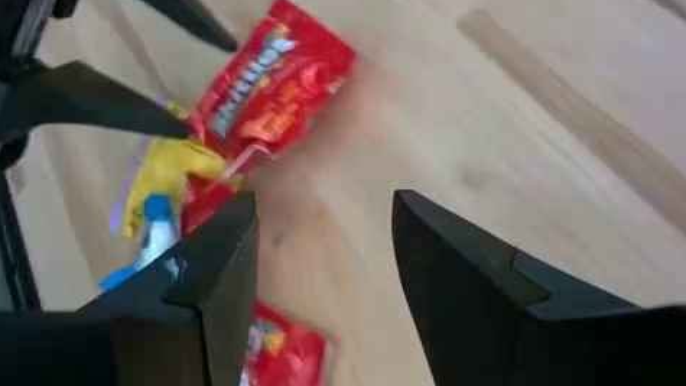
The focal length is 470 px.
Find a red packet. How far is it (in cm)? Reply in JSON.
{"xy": [289, 67], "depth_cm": 20.9}
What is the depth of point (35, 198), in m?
0.356
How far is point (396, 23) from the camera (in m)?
0.193
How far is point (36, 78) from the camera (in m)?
0.197
